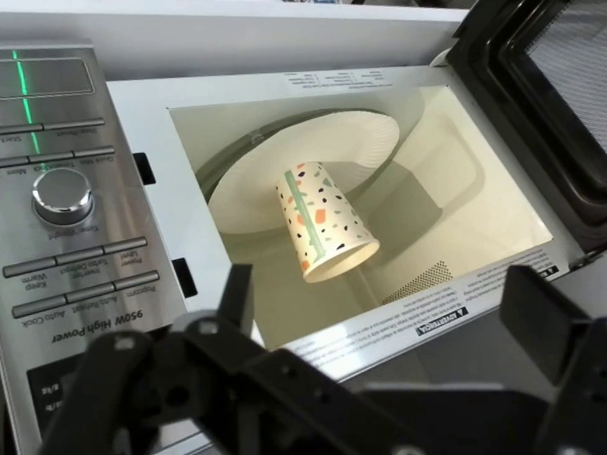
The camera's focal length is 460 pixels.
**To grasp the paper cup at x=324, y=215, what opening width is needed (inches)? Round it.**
approx. 3 inches

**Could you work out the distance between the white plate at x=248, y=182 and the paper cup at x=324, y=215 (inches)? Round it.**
approx. 3 inches

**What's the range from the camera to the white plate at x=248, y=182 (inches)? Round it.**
approx. 19 inches

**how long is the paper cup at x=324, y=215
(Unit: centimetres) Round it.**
approx. 12 centimetres

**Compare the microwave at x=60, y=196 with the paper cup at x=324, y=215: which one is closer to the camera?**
the microwave

